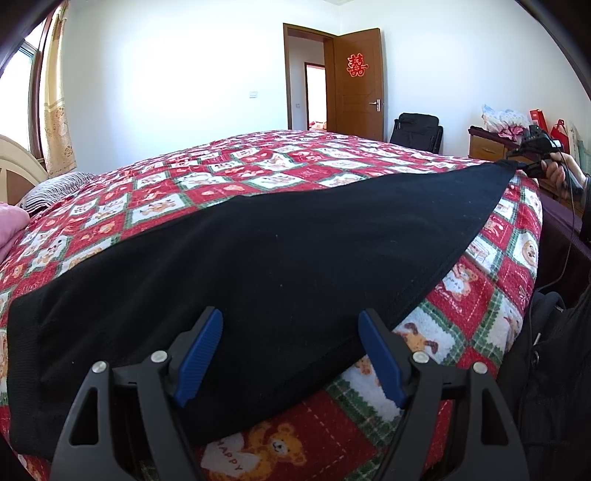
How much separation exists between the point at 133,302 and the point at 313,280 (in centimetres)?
11.5

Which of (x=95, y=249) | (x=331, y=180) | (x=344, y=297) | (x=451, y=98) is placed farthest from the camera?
(x=451, y=98)

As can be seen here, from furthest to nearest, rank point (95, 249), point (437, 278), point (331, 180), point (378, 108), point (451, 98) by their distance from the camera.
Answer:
point (378, 108), point (451, 98), point (331, 180), point (95, 249), point (437, 278)

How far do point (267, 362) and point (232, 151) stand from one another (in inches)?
30.29

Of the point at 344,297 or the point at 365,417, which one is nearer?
the point at 365,417

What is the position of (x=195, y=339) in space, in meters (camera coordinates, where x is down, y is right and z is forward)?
(0.035, -0.038, 0.081)

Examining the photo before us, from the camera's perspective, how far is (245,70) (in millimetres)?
1876

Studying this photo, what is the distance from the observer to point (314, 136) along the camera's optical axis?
1.01 m

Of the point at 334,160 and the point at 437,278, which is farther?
the point at 334,160

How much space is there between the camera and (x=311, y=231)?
17.5cm

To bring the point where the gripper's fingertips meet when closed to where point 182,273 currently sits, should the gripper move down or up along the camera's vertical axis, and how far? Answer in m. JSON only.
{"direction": "up", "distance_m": 0.021}

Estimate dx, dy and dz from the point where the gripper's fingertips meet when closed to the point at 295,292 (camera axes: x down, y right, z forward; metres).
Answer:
(-0.011, 0.004, -0.001)

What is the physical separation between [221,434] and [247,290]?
0.266 feet

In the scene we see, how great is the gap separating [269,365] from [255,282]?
52mm

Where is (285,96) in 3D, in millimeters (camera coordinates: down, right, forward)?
(-1881, -36, 2277)

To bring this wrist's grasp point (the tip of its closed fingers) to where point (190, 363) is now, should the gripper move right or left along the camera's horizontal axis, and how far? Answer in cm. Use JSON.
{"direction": "left", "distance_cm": 3.6}

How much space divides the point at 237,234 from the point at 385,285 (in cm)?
11.0

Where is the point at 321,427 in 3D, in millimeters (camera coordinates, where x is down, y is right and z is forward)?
(81, 15, 81)

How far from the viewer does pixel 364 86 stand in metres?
2.15

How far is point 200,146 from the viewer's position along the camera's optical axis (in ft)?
4.01

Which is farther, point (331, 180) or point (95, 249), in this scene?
point (331, 180)

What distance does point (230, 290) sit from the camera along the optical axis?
0.418ft

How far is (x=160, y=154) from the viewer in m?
1.88

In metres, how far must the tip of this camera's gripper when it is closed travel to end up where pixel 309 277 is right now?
0.02

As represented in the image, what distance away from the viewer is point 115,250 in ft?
0.46

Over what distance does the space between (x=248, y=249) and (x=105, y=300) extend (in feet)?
0.36

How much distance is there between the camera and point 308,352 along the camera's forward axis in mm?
103
